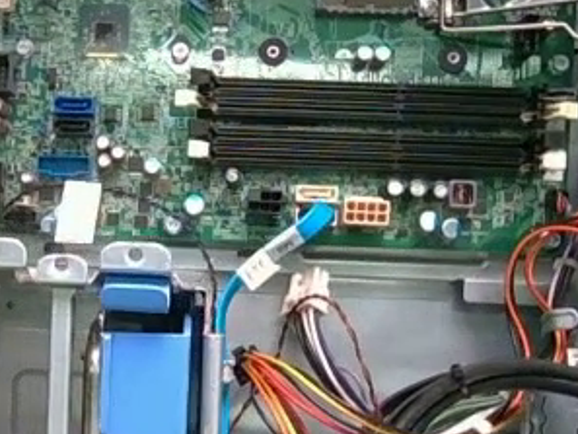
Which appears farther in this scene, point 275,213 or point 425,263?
point 425,263

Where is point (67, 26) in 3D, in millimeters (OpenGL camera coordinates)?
(-94, 81, -325)

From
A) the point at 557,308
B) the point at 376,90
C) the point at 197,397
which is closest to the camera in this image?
the point at 197,397

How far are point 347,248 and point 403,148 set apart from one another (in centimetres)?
4.6

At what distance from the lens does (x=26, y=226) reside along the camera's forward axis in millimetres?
313

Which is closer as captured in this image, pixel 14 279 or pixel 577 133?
pixel 14 279

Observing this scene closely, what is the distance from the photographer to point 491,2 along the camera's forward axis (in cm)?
34.6

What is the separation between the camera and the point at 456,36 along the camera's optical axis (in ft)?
1.130

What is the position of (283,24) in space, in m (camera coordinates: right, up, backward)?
(-0.004, 0.080, -0.336)

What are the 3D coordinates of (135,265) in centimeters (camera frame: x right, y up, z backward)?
(-3.7, -1.1, -18.2)

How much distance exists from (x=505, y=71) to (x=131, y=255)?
21.7cm

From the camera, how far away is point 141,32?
32.9 centimetres

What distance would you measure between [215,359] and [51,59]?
0.606 feet

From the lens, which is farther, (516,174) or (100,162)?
(516,174)

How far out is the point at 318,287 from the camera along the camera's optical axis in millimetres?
327

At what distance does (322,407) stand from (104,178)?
13.4cm

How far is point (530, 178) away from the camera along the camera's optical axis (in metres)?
0.342

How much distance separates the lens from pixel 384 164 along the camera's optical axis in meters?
0.329

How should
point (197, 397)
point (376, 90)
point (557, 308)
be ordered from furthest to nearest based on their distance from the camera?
point (376, 90) > point (557, 308) > point (197, 397)

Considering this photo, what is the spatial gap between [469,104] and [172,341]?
199 mm

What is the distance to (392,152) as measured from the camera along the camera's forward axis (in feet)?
1.087

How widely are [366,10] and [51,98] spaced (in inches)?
5.35

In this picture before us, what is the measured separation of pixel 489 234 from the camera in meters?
0.338
